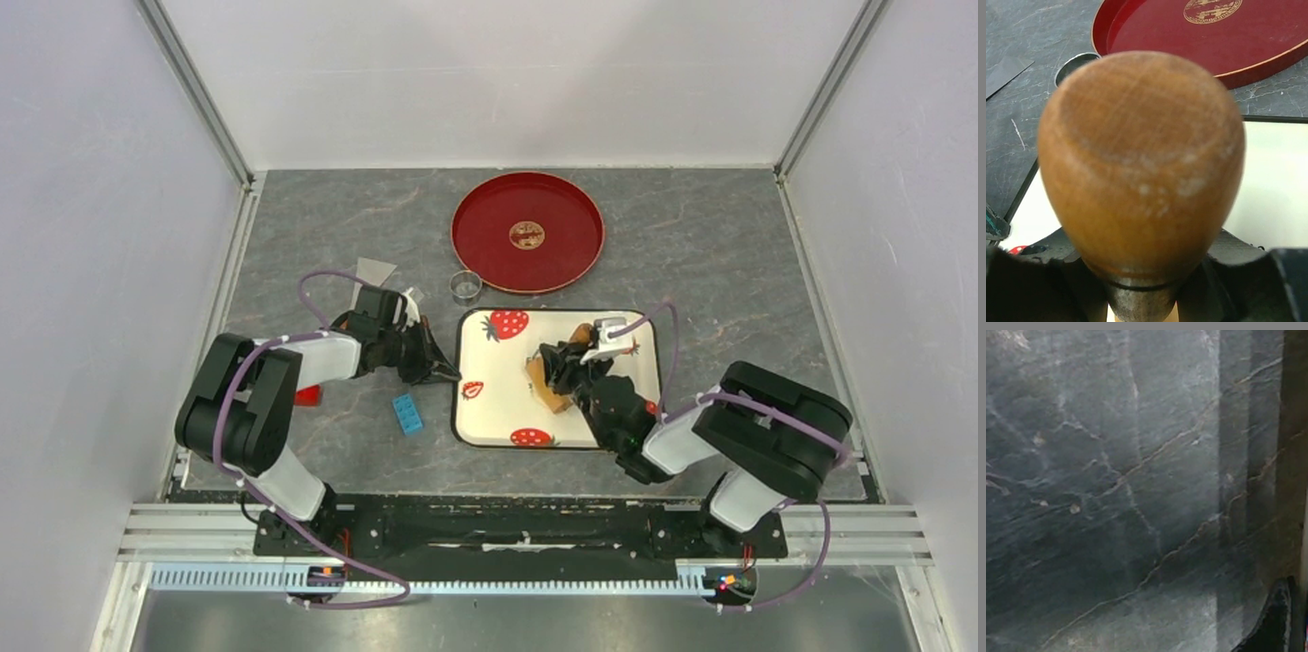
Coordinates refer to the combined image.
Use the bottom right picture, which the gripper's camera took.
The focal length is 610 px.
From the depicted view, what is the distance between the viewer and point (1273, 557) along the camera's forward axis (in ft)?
0.48

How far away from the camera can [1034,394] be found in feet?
0.33

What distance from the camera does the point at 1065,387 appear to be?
0.10 m

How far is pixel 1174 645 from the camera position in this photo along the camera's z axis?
141 mm

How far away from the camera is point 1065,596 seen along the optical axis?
119mm

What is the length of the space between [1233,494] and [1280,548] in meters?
0.03

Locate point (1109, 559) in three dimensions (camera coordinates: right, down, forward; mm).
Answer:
(-6, 13, 121)

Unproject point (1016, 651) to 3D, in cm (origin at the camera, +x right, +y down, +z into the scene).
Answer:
(-2.2, 2.9, 11.9)

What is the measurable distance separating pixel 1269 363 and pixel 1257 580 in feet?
0.18

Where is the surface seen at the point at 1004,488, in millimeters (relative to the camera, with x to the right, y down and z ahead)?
(-21, 0, 105)

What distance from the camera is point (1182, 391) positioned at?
113mm

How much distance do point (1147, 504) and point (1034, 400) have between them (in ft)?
0.10

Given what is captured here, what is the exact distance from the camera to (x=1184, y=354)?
0.11 m

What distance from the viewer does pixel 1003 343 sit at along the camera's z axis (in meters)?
0.10

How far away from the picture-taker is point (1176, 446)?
118 millimetres
